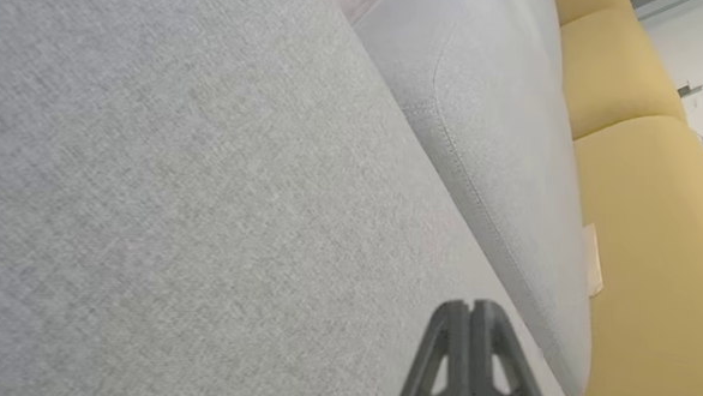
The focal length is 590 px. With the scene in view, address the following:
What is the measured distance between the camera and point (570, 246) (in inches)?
35.48

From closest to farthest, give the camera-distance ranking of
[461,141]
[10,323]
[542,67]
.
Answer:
[10,323] < [461,141] < [542,67]

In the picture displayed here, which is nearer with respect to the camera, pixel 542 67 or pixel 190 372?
pixel 190 372

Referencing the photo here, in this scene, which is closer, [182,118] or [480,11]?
[182,118]

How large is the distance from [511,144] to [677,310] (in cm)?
46.4

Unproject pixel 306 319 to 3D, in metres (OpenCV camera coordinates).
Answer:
(-0.017, 0.048, 0.236)

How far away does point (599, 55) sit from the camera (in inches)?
83.13

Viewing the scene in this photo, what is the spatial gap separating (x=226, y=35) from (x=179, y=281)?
11.9 centimetres

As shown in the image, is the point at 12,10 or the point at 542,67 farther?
the point at 542,67

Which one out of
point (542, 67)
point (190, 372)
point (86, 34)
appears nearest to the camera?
point (190, 372)

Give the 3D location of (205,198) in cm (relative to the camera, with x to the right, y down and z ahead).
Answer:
(-4.9, 0.1, 21.8)

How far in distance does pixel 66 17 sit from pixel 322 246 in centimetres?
12.1

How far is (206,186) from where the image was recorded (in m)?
0.220

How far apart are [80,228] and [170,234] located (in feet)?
0.097

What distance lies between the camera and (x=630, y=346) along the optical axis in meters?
0.915

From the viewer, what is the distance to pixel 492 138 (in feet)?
2.351

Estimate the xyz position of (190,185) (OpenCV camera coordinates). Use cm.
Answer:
(-5.3, -0.4, 21.5)

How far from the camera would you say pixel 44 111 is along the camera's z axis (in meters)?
0.182

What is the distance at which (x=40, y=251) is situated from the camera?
0.538 ft

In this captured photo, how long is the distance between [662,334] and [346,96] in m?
0.812

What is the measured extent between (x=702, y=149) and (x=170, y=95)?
152.1cm

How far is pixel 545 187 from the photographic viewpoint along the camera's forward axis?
33.16 inches

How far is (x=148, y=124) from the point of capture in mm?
210
